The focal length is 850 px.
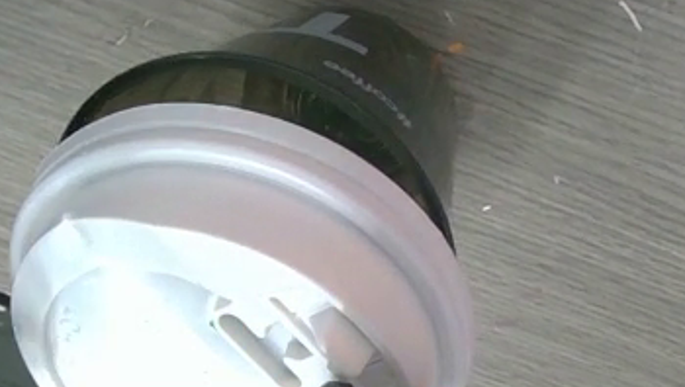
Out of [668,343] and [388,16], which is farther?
[668,343]

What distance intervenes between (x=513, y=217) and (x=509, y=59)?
0.164ft

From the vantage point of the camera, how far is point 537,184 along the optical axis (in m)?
0.255

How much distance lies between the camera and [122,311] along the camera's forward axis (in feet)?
0.490

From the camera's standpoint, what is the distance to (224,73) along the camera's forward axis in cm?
15.9

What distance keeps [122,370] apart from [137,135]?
1.82 inches

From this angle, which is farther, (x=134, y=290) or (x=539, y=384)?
(x=539, y=384)

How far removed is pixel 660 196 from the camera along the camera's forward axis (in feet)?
0.808

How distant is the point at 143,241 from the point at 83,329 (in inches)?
1.11

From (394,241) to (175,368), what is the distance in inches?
1.92

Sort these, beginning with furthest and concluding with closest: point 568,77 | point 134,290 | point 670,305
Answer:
point 670,305, point 568,77, point 134,290

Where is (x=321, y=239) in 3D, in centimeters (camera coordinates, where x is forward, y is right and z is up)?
(13.4, -0.3, -0.7)

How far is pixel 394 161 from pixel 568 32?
0.309 feet

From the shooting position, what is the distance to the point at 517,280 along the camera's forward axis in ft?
0.886

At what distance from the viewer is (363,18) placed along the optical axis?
233mm

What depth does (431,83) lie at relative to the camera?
229 millimetres

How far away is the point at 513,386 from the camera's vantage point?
0.948 feet

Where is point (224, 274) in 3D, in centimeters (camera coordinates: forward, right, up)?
(13.7, -1.9, -1.3)

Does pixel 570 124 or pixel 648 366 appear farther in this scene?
pixel 648 366

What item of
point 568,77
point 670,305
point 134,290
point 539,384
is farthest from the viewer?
point 539,384

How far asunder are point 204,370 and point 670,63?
0.502 feet

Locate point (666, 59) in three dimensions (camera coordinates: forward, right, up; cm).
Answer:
(22.9, 8.8, 3.6)

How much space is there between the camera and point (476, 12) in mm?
238
